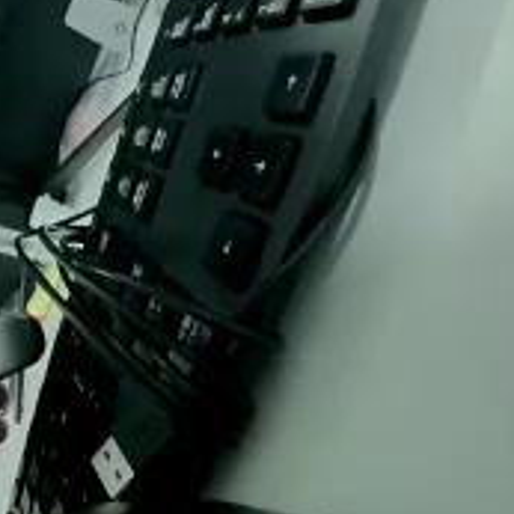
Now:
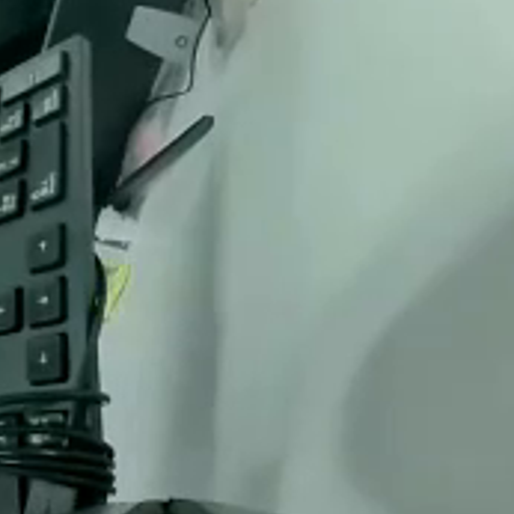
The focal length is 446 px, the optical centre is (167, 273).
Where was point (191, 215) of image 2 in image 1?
hidden
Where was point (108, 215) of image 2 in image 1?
[44, 203]
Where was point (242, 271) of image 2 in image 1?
hidden
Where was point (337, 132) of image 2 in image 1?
hidden
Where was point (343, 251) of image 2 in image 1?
hidden
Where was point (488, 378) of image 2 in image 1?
out of view
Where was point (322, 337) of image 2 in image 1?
hidden
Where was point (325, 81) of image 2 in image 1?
out of view
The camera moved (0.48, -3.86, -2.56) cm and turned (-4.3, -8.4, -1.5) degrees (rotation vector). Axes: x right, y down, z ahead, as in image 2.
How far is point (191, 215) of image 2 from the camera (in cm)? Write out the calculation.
In image 1: hidden, so can't triangulate
Depth by eye ≈ 27.0 cm
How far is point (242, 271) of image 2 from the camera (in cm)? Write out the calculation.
In image 1: hidden, so can't triangulate
Depth by eye ≈ 19.4 cm
